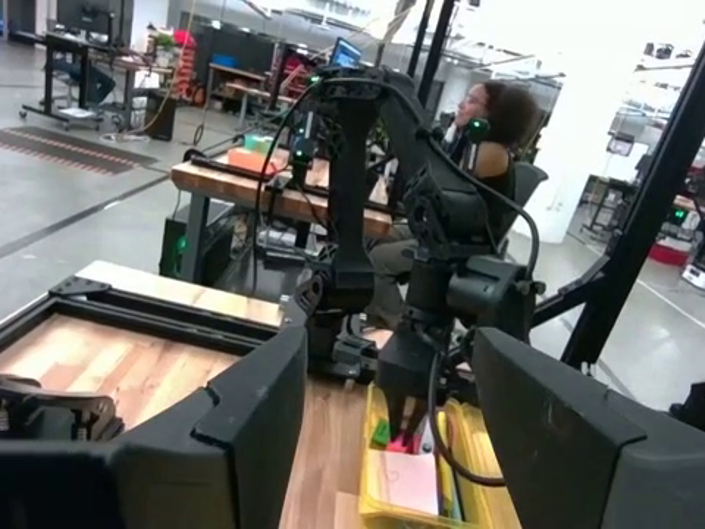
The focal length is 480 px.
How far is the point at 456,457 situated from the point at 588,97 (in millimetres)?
5234

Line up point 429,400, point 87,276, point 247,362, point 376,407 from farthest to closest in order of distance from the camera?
point 87,276
point 376,407
point 429,400
point 247,362

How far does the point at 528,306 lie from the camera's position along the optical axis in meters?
0.471

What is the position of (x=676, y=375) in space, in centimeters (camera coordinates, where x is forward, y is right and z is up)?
(326.4, 225.8, -77.4)

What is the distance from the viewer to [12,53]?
5351 millimetres

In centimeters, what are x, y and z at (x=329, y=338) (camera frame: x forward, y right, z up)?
(67.6, -3.2, -10.5)

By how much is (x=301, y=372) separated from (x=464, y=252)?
17.57 inches

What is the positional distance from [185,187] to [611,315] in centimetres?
144.1

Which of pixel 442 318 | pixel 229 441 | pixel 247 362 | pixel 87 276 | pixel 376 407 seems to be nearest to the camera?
pixel 229 441

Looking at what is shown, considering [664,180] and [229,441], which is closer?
[229,441]

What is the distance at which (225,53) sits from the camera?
16.390 ft

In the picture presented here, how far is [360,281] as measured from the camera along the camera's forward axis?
638 mm

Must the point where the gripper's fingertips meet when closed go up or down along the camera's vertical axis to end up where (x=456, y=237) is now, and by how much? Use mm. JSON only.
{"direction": "up", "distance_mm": 50}

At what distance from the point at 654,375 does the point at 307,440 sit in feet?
11.169

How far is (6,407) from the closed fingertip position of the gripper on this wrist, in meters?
0.472

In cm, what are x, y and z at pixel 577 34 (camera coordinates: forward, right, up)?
(470.5, 224.8, 229.1)

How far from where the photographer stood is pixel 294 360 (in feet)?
0.287

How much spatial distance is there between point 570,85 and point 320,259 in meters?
5.094

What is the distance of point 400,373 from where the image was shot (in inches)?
20.35

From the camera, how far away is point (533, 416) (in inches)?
3.06

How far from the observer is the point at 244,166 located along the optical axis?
1872 mm

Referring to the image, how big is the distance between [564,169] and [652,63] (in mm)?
1312

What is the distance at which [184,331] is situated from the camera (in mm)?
676

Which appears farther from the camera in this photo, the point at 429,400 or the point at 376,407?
the point at 376,407

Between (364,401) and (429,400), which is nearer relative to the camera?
(429,400)

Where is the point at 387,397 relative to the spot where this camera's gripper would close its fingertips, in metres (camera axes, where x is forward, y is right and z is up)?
(0.429, 0.028, -0.131)

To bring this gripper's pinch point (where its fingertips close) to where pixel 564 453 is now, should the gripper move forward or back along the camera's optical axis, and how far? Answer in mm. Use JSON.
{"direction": "back", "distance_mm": 41}
